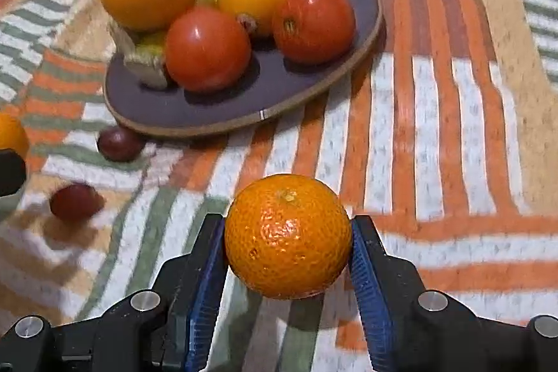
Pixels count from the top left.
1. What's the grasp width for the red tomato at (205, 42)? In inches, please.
About 1.9 inches.
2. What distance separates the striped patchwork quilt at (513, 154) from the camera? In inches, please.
About 6.6 inches.
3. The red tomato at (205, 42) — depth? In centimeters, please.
About 20.0 centimeters.
